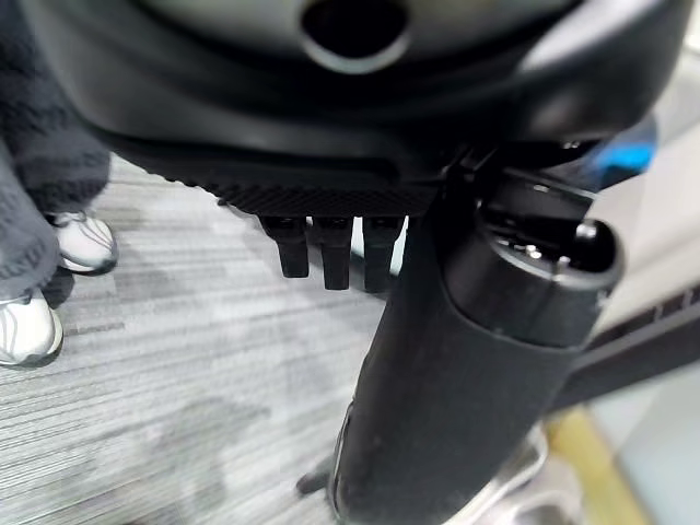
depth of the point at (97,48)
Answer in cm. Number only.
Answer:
4.5
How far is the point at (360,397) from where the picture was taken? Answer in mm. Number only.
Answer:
83
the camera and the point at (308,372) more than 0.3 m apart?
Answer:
yes
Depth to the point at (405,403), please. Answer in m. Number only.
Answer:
0.070
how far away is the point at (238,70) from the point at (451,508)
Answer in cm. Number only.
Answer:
9.8
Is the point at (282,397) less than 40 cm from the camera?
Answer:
no
